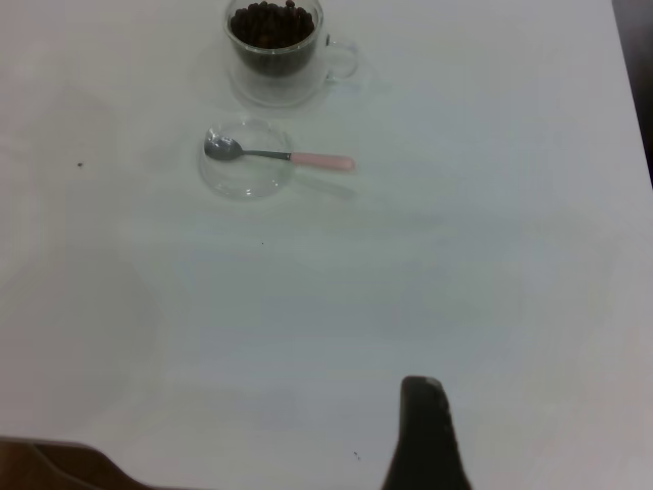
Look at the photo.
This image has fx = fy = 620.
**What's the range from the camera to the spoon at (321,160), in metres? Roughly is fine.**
It's roughly 0.56 metres from the lens.

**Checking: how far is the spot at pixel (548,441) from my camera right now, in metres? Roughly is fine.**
Depth: 0.45 metres.

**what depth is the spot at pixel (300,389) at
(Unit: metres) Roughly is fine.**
Estimated at 0.46 metres.

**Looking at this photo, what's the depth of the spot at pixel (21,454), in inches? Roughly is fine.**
I'd say 17 inches.

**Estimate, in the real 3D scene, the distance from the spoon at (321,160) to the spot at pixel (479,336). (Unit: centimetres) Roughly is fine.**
Roughly 20 centimetres in a straight line.

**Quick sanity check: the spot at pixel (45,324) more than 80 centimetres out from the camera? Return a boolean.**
False

